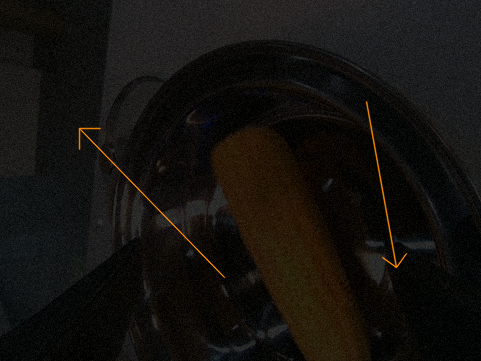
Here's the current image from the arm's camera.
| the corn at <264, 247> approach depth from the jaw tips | 6 cm |
